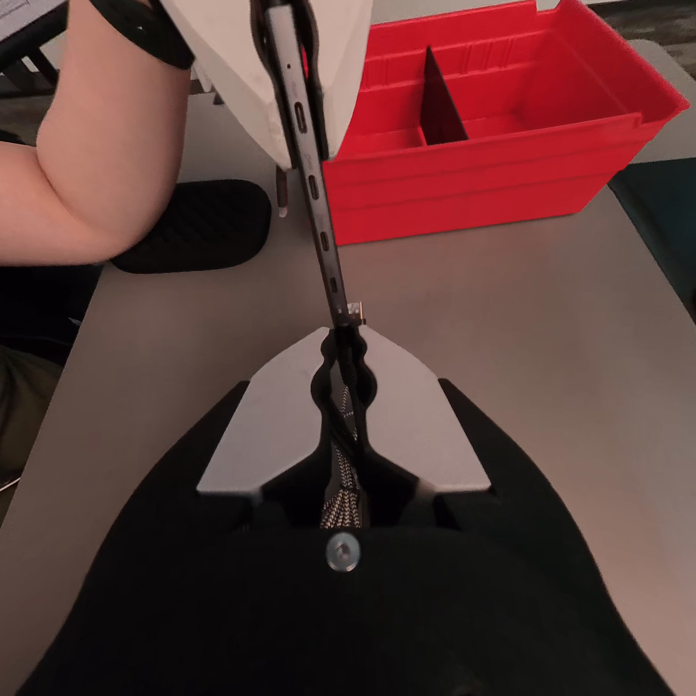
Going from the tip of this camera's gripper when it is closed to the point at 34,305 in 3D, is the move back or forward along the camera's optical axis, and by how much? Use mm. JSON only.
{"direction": "forward", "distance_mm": 323}

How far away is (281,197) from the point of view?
186 mm

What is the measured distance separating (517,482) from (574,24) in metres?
0.467

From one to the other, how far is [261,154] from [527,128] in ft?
1.144

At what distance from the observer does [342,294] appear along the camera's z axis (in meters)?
0.130

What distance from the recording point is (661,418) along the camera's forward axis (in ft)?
0.734

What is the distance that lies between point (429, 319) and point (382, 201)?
116 millimetres

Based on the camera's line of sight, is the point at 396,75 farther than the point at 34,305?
No

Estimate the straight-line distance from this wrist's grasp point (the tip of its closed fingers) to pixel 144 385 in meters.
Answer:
0.228

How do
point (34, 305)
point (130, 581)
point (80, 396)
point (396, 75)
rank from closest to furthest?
point (130, 581), point (80, 396), point (396, 75), point (34, 305)

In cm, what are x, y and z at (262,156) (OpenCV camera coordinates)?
(-11.7, -26.1, 39.8)

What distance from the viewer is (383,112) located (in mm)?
371

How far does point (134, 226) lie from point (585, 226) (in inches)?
18.11

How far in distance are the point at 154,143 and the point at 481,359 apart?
33.0 cm

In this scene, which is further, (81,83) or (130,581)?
(81,83)

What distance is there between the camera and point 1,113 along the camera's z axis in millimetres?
1923

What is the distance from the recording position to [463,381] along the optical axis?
0.248m

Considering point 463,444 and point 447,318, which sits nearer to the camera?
point 463,444

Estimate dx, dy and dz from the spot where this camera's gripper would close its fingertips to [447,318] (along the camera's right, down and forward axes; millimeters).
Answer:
(95, -21, 129)

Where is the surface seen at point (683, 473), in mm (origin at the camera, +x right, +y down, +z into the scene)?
(239, 89, 208)

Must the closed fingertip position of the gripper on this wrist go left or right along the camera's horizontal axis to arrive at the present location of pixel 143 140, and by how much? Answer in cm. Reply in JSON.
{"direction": "left", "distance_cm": 16.4}

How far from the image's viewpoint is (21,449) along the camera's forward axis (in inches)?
11.15

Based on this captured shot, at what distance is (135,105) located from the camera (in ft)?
0.713

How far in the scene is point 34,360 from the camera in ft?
1.184

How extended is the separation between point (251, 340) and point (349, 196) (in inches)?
6.27

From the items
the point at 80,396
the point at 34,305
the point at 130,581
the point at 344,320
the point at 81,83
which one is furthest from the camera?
the point at 34,305

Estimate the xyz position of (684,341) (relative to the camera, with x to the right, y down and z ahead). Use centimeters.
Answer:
(28.5, -0.6, 24.7)
